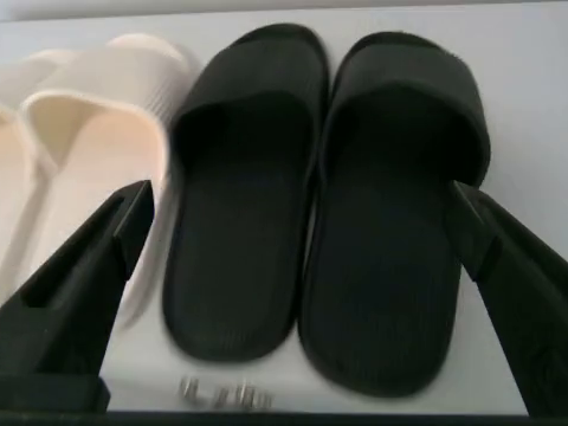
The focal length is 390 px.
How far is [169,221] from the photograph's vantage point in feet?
1.001

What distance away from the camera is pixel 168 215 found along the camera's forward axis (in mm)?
304

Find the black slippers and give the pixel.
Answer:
(240, 213)

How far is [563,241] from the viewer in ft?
0.952

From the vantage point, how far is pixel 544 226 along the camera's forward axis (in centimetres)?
29.5

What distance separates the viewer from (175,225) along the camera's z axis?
30.1 cm

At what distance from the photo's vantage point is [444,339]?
0.810 feet
